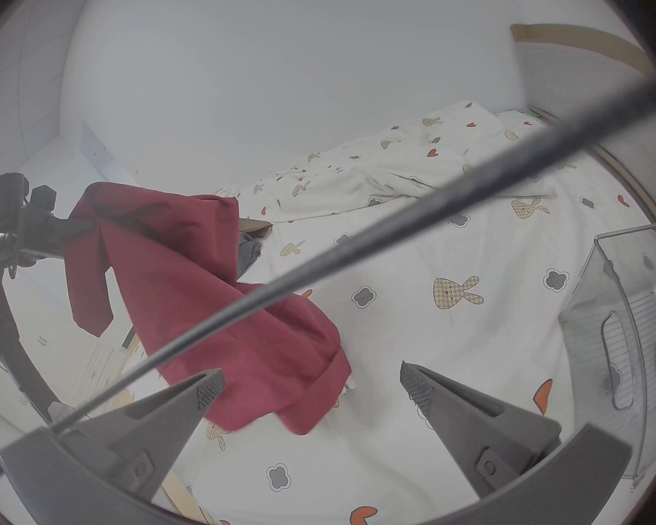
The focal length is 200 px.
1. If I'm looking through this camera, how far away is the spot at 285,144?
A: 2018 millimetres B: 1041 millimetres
B
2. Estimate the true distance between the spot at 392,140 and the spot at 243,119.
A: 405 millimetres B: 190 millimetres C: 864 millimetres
C
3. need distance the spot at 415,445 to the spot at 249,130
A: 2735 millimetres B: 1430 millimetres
B
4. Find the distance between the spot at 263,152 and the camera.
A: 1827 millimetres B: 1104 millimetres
B
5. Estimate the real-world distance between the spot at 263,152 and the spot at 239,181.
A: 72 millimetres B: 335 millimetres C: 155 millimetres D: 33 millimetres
B
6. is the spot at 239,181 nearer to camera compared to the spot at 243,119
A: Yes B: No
B
